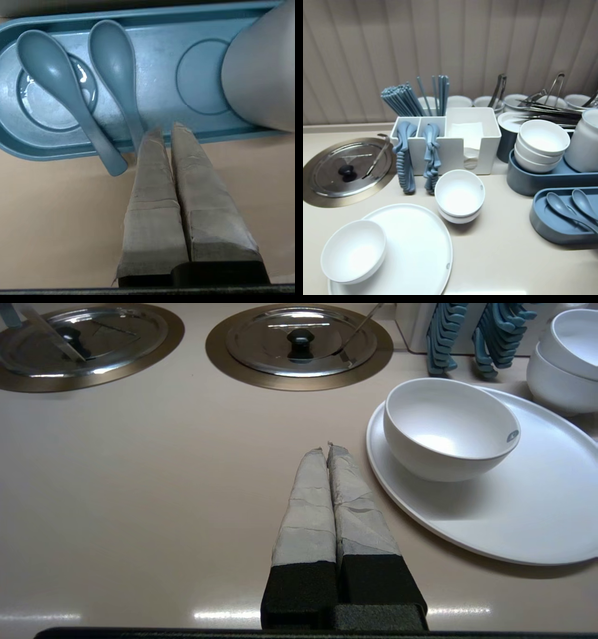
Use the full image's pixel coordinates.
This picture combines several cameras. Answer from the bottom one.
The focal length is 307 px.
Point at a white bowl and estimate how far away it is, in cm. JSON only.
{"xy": [449, 424], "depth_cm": 32.3}
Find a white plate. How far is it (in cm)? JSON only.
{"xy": [537, 508], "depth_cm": 28.8}
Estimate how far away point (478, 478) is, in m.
0.313
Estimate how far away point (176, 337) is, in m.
0.514
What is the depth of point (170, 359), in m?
0.471
